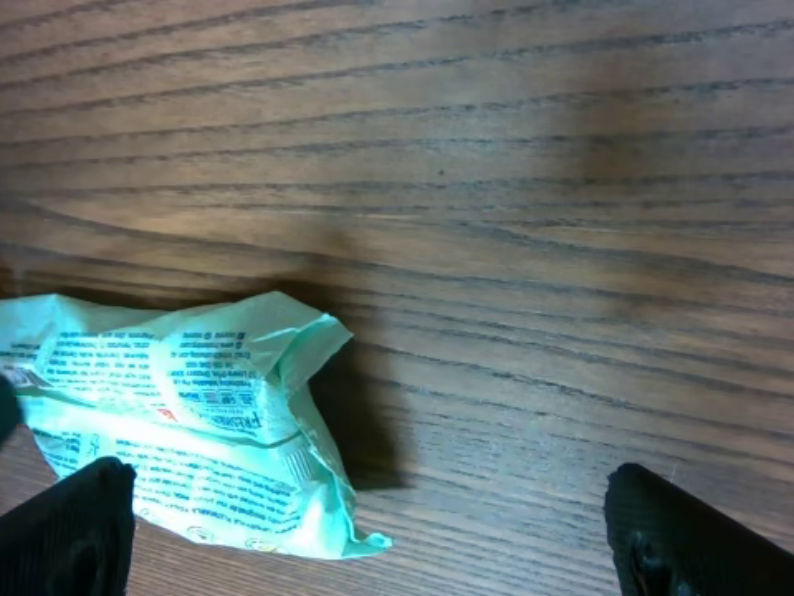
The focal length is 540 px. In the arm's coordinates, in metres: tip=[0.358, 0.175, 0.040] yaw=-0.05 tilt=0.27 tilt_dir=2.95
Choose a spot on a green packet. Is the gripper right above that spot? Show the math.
Green packet: at (164, 389)
Spot straight below the gripper: (432, 363)
Offset right in the image ≈ -0.062 m
Offset up in the image ≈ -0.002 m
Image right, in the arm's axes = (cos(yaw), sin(yaw)) = (cos(-0.05), sin(-0.05)) = (0.999, -0.050)
Image up, in the arm's axes = (-sin(yaw), cos(yaw)) = (0.050, 0.999)
Move = offset right * image right + offset up * image up = -0.062 * (0.999, -0.050) + (-0.002) * (0.050, 0.999) = (-0.062, 0.001) m
Target = tip + move = (0.358, 0.175) + (-0.062, 0.001) = (0.296, 0.176) m
Distance to move = sqrt((-0.062)^2 + 0.001^2) = 0.062 m
Lined up (within 0.02 m)? 0.062 >= 0.02, so no
